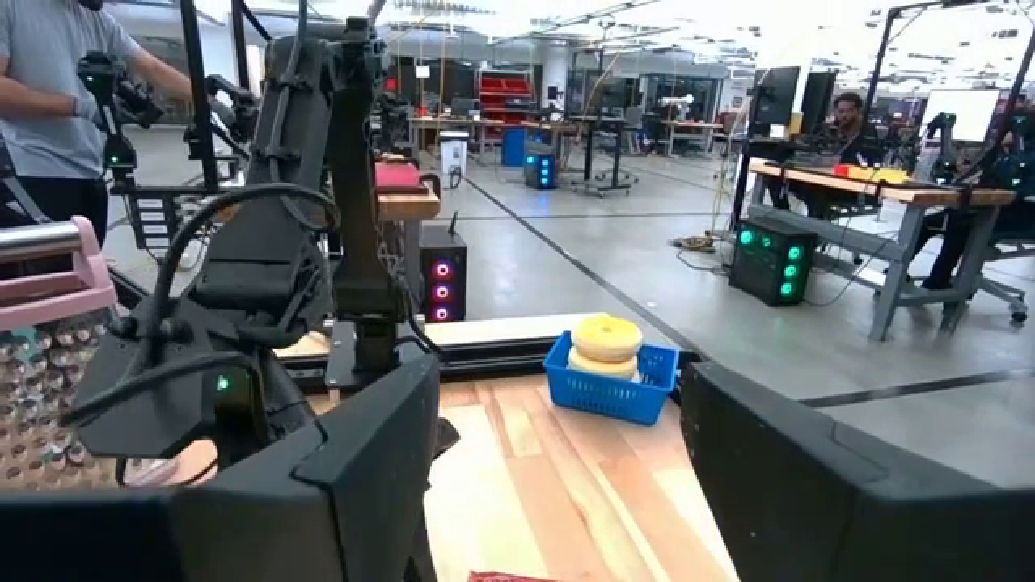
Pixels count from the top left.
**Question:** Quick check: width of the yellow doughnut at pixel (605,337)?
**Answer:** 3.2 inches

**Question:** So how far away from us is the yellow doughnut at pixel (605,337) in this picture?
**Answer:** 24.4 inches

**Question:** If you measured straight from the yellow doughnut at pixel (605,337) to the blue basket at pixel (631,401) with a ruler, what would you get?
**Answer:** 3.2 inches

